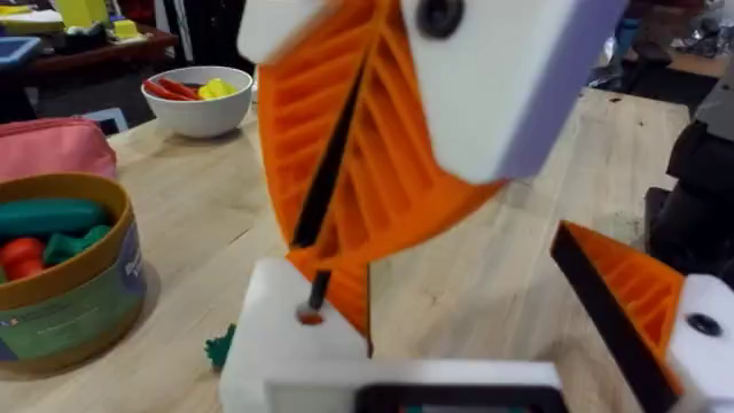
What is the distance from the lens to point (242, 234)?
440 millimetres

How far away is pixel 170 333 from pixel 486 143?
329 mm

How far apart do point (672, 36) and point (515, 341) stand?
6.533 ft

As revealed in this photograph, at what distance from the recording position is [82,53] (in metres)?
1.25

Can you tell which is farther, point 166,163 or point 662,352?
point 166,163

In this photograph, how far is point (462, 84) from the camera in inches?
3.49

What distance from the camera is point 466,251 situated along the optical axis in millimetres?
431

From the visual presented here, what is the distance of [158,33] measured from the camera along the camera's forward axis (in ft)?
4.76

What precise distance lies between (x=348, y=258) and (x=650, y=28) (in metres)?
2.15

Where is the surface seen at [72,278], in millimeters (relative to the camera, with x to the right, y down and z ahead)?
(-186, 43, 267)

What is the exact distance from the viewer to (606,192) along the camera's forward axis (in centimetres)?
53.5

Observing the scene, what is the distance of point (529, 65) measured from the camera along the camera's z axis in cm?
7.9

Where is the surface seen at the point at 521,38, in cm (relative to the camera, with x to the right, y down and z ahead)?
(2.9, -3.2, 7.8)

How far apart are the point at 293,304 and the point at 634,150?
687 mm

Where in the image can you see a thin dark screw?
(311, 301)

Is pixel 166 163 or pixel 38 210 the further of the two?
pixel 166 163

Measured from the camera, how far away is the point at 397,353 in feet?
1.08

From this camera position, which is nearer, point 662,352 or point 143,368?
point 662,352
